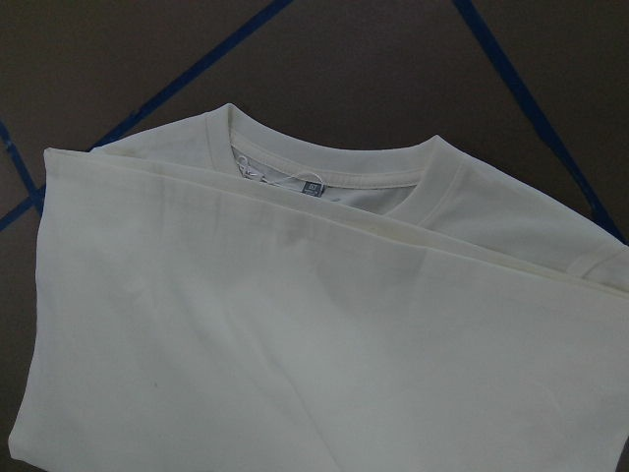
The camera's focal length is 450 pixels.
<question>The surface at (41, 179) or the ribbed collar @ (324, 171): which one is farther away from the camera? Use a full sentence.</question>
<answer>Of the surface at (41, 179) and the ribbed collar @ (324, 171), the one with the larger depth is the surface at (41, 179).</answer>
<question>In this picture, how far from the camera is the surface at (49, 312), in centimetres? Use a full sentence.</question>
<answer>From the lens, the surface at (49, 312) is about 42 centimetres away.</answer>
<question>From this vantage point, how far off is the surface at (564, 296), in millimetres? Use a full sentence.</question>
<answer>In camera coordinates, the surface at (564, 296) has a depth of 295 millimetres.</answer>
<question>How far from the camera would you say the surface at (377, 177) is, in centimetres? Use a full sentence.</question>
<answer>In this image, the depth of the surface at (377, 177) is roughly 33 centimetres.</answer>
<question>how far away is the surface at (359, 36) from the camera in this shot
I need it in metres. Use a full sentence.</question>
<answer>The estimated depth of the surface at (359, 36) from the camera is 0.33 metres.</answer>
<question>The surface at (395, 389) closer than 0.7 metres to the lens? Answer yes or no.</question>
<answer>yes</answer>
